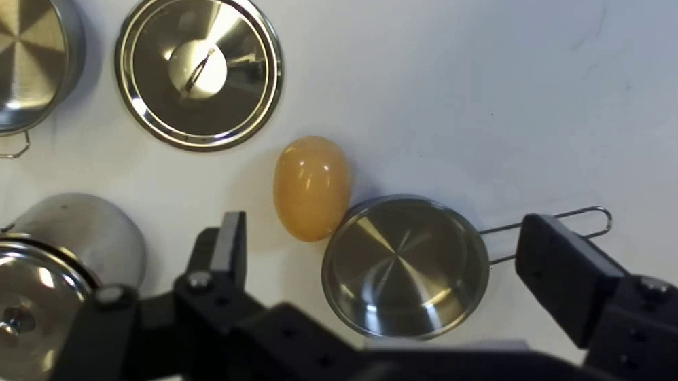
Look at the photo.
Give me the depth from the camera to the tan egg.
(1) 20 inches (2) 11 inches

2

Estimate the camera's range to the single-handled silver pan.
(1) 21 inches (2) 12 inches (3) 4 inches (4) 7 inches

2

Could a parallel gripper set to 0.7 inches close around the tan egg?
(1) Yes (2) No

2

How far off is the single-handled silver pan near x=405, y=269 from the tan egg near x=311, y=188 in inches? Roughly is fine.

3 inches.

